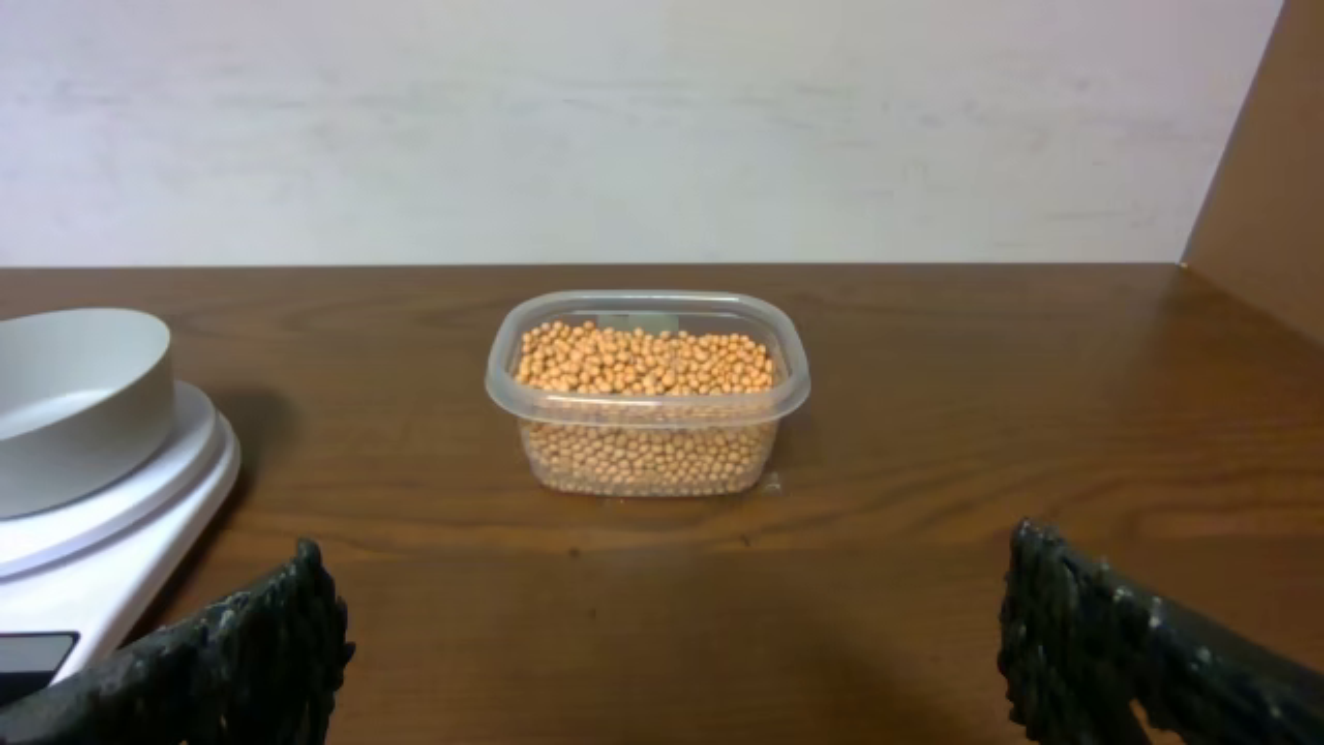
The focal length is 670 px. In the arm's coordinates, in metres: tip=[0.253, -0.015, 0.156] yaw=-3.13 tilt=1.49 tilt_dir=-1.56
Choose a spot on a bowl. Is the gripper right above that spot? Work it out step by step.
Bowl: pixel (85, 359)
Where the gripper would land: below the picture
Offset right in the picture ≈ -0.277 m
Offset up in the picture ≈ 0.218 m
Picture right, in the arm's axes = (cos(yaw), sin(yaw)) = (cos(-3.13), sin(-3.13)) = (-1.000, -0.012)
Picture up, in the arm's axes = (-sin(yaw), cos(yaw)) = (0.012, -1.000)
Move = offset right × picture right + offset up × picture up = -0.277 × (-1.000, -0.012) + 0.218 × (0.012, -1.000) = (0.280, -0.215) m
New position = tip + move = (0.253, -0.015) + (0.280, -0.215) = (0.533, -0.230) m
Length of the move = √(0.280² + (-0.215)²) = 0.353 m
Lined up (within 0.02 m)? 0.353 ≥ 0.02, so no
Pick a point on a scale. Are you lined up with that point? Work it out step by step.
Scale: pixel (94, 551)
Where the gripper would land: below the picture
Offset right in the picture ≈ -0.232 m
Offset up in the picture ≈ 0.138 m
Picture right, in the arm's axes = (cos(yaw), sin(yaw)) = (cos(-3.13), sin(-3.13)) = (-1.000, -0.012)
Picture up, in the arm's axes = (-sin(yaw), cos(yaw)) = (0.012, -1.000)
Move = offset right × picture right + offset up × picture up = -0.232 × (-1.000, -0.012) + 0.138 × (0.012, -1.000) = (0.234, -0.135) m
New position = tip + move = (0.253, -0.015) + (0.234, -0.135) = (0.487, -0.150) m
Length of the move = √(0.234² + (-0.135)²) = 0.270 m
Lined up (within 0.02 m)? 0.270 ≥ 0.02, so no
